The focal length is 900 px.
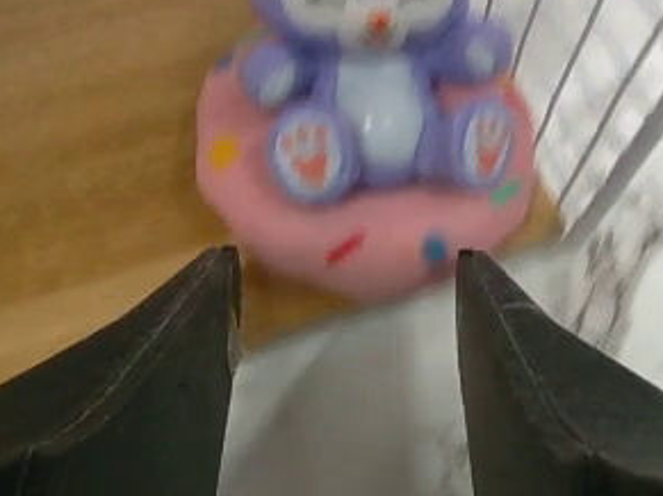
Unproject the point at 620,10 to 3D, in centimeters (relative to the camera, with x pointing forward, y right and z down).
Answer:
(20.2, 6.8, -5.6)

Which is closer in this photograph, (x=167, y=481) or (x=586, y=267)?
(x=167, y=481)

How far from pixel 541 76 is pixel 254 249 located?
3.29 inches

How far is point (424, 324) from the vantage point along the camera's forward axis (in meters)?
0.171

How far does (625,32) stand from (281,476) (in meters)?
0.124

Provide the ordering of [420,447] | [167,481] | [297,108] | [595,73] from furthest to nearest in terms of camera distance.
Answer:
[595,73]
[420,447]
[297,108]
[167,481]

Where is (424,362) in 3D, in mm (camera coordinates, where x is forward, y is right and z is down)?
(168, 18, 21)

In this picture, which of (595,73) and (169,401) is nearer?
(169,401)

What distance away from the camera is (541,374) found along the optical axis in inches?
3.62

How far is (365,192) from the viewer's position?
0.470ft

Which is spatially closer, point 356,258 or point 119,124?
point 356,258

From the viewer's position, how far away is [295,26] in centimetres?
13.6

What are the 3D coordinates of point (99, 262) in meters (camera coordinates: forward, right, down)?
(0.158, -0.040, 0.002)

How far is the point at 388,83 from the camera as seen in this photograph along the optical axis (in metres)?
0.140

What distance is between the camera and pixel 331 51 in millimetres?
139

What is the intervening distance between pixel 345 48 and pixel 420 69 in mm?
13

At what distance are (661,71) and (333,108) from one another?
0.097 meters

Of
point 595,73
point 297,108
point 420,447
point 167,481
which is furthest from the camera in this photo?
point 595,73

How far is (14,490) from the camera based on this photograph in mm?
65

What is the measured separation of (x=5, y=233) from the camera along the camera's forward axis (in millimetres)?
158

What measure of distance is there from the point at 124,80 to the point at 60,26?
0.018 m

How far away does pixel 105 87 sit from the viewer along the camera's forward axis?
0.170 metres

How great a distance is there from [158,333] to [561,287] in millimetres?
94
